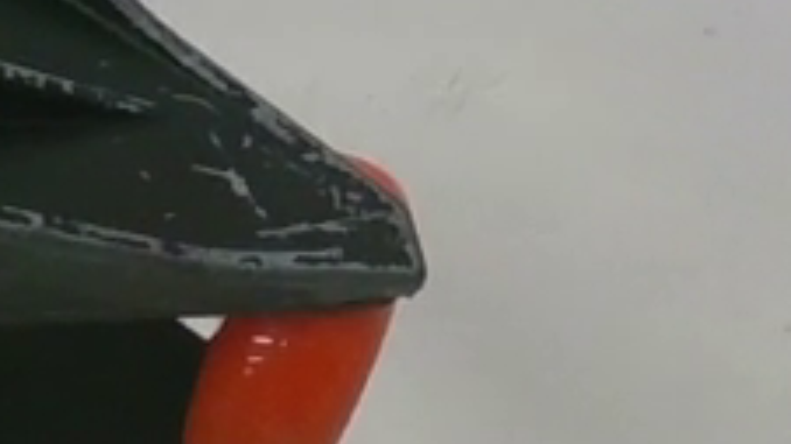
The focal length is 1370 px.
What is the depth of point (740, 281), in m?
0.404
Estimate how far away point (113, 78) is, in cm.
16.1
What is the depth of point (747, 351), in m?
0.383
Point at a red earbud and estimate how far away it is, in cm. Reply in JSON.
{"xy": [281, 375], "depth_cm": 16.8}
